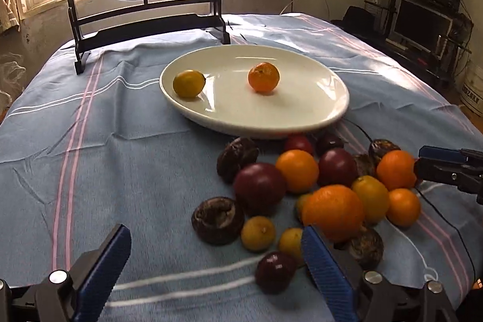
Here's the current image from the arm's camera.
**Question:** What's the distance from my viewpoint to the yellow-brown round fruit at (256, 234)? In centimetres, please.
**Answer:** 16.0 centimetres

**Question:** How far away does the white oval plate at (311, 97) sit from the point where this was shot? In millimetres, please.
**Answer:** 317 millimetres

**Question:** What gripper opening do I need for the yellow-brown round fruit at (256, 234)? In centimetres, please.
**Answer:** 2.5 centimetres

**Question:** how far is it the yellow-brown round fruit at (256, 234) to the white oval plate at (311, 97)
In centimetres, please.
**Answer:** 23.8 centimetres

